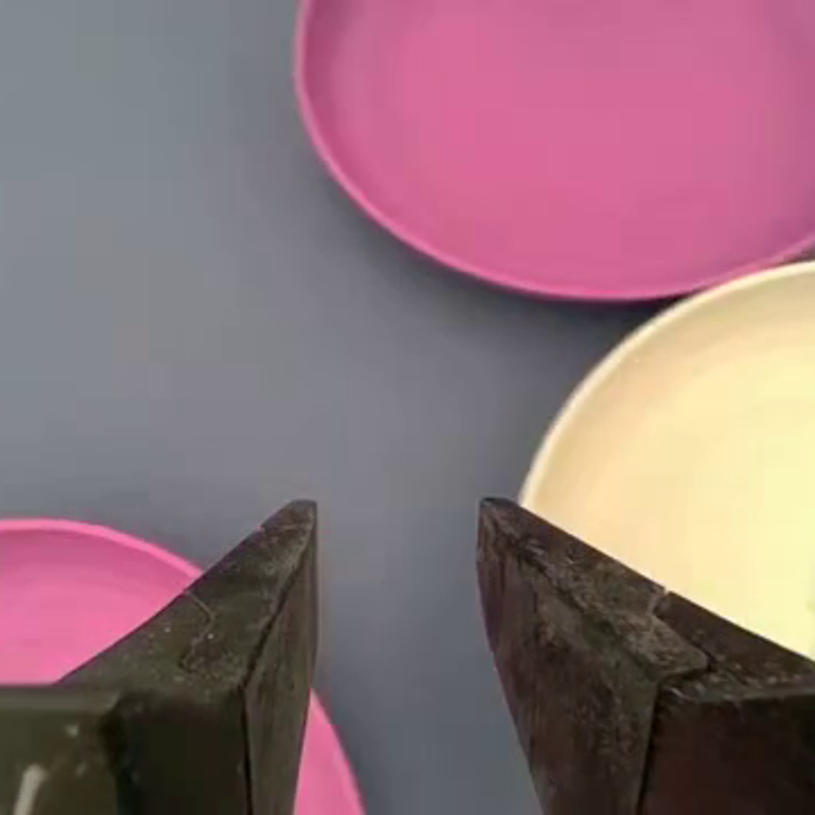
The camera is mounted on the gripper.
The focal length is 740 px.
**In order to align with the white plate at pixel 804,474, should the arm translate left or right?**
Right.

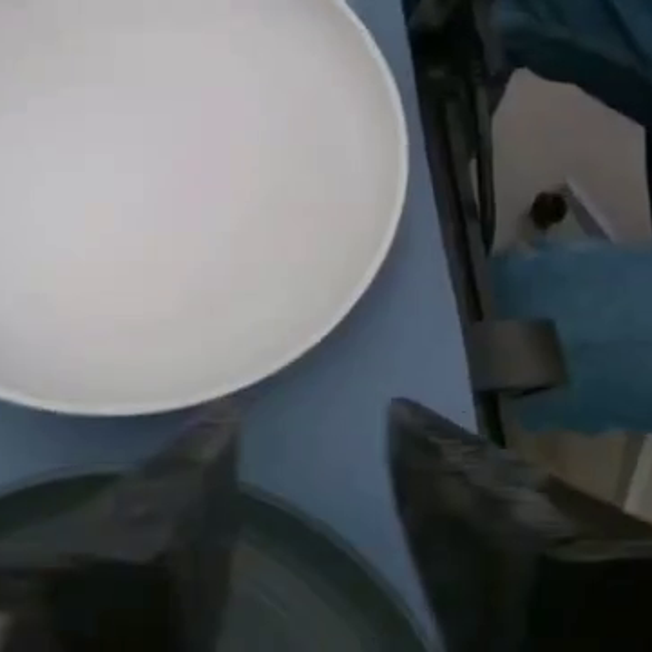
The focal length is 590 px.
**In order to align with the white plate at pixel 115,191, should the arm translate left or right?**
Left.

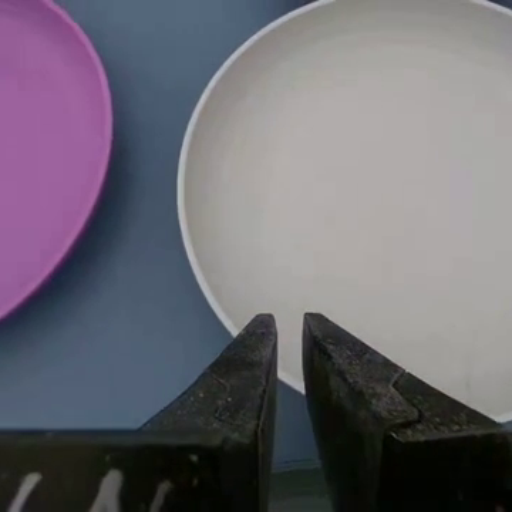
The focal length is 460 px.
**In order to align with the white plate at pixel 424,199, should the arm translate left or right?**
Right.

